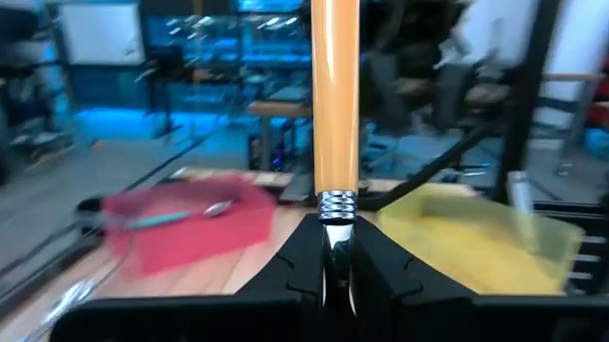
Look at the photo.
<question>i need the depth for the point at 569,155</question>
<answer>347 cm</answer>
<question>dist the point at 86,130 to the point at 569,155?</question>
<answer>566 cm</answer>
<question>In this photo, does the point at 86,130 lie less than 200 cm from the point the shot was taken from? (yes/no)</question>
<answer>No</answer>
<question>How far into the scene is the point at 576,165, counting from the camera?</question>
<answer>345 cm</answer>
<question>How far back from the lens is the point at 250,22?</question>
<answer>375 cm</answer>
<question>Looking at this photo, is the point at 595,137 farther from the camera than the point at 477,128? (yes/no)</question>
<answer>Yes</answer>
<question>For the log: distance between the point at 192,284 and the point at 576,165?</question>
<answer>430 cm</answer>
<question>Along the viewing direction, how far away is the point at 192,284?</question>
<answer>46 cm</answer>
